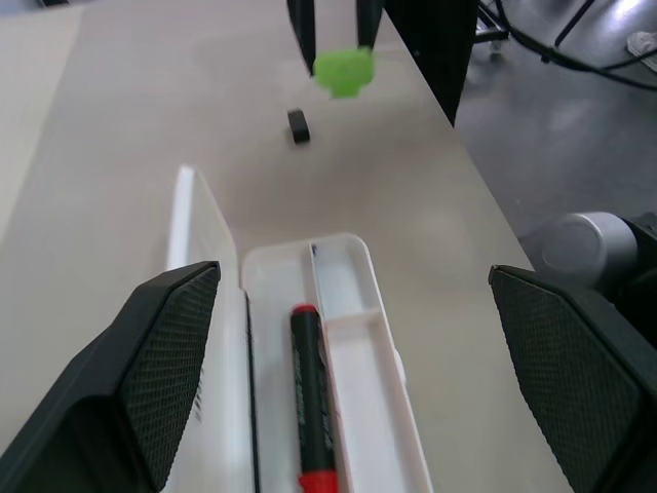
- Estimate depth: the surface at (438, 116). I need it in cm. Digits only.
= 36.1
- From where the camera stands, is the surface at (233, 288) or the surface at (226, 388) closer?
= surface at (226, 388)
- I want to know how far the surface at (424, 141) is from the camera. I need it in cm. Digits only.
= 34.3
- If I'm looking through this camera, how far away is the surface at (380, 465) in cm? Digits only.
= 19.8
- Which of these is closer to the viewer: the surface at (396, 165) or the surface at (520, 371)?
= surface at (520, 371)
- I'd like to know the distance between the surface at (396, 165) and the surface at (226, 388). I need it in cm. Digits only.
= 22.3
